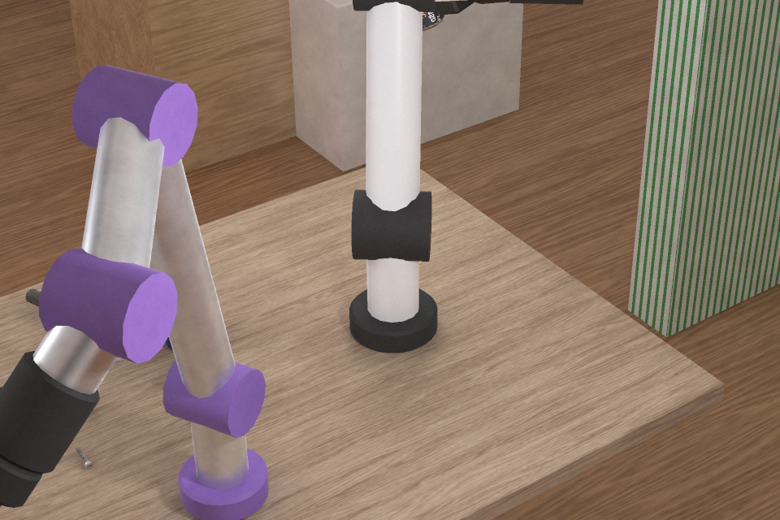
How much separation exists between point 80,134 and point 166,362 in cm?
62.1

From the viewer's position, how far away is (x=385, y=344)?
1886mm

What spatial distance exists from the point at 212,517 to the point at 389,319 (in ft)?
1.285

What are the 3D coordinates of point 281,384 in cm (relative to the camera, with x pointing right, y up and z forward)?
(-13.8, -15.9, 184.6)

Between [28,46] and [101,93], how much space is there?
302.2cm

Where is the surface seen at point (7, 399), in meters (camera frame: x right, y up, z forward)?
(-0.313, -0.114, 1.186)

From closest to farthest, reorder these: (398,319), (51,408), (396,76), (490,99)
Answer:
(51,408) → (396,76) → (398,319) → (490,99)

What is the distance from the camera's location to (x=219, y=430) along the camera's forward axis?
1567 millimetres

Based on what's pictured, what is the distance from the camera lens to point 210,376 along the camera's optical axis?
153.4 centimetres

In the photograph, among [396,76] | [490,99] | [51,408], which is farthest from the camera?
[490,99]

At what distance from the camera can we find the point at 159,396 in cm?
183.0

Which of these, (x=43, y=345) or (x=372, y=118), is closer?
(x=43, y=345)

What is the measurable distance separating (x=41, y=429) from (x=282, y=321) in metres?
0.792

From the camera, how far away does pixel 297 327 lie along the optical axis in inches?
76.69

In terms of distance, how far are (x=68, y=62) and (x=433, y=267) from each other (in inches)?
91.14

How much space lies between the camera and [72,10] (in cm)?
370.5

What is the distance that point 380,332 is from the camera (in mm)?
1880

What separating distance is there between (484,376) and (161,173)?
69.3 cm

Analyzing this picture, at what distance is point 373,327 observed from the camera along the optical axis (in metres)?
1.887

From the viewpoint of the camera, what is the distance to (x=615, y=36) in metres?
4.185

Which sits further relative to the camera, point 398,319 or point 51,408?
point 398,319

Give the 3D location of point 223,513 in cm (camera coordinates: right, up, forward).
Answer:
(-18.7, -28.6, 162.8)

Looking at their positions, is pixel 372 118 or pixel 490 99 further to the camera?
pixel 490 99
